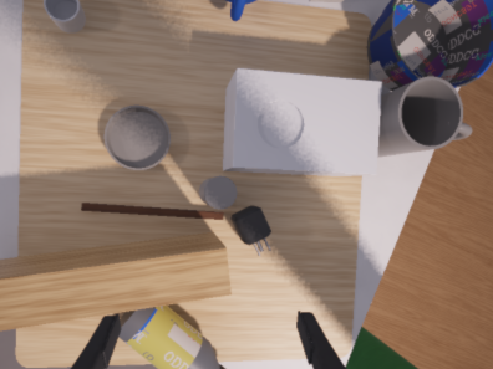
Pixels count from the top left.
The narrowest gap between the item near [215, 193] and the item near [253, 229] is 0.018 metres.
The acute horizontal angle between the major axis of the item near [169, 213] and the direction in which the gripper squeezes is 5 deg.
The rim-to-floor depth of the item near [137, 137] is 0.010 metres.
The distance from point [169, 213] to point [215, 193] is 0.074 metres.
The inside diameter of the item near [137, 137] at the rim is 0.063 metres.
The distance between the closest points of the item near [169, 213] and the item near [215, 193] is 0.007 metres.
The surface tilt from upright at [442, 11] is 13 deg.
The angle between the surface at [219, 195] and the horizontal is 0 deg.
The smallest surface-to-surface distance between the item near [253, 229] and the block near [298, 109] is 0.037 metres.
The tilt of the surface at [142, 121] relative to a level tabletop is 0 deg.
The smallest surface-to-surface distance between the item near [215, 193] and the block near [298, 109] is 0.011 metres.
